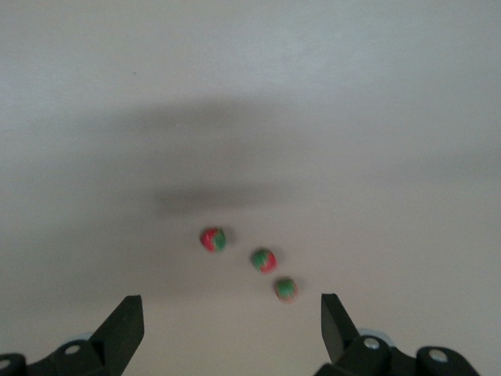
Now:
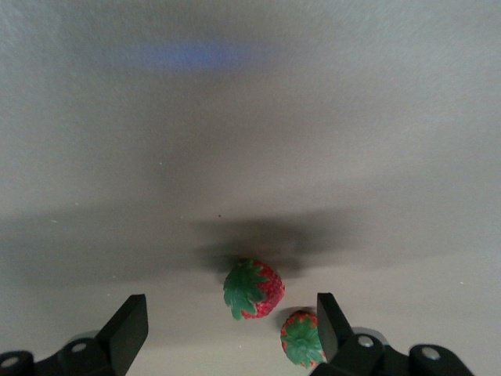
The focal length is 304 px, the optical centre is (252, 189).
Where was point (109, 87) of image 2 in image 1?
[225, 180]
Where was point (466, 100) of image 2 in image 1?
[331, 186]
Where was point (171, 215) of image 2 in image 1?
[236, 224]
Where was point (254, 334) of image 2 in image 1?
[264, 287]
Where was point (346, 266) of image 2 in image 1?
[302, 248]
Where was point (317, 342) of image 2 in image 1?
[291, 282]
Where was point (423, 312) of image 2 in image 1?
[338, 274]
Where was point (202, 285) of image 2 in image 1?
[243, 257]
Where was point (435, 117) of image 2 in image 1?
[323, 191]
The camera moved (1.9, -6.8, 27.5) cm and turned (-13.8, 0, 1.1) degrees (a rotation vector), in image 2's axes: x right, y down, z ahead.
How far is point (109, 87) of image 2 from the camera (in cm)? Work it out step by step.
Same point in image 1: (225, 180)
Lens distortion: small
With the camera's turn undone = (225, 180) rotated by (13.8, 0, -1.1) degrees = (223, 105)
Parallax in x = 223 - 109 = 114 px
Pixels from centre = 223 - 252 = -29 px
Depth = (focal length × move right - pixels from centre × move ahead) / parallax = (304 × 1.9 - (-29) × 27.5) / 114 = (577.6 - (-797.5)) / 114 = 1375.1 / 114 = 12.1 cm
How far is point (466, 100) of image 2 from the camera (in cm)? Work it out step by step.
Same point in image 1: (331, 186)
Lens distortion: small
With the camera's turn undone = (331, 186) rotated by (13.8, 0, -1.1) degrees = (333, 110)
Parallax in x = 333 - 466 = -133 px
Pixels from centre = 333 - 252 = 81 px
Depth = (focal length × move right - pixels from centre × move ahead) / parallax = (304 × 1.9 - 81 × 27.5) / (-133) = (577.6 - 2227.5) / (-133) = -1649.9 / (-133) = 12.4 cm
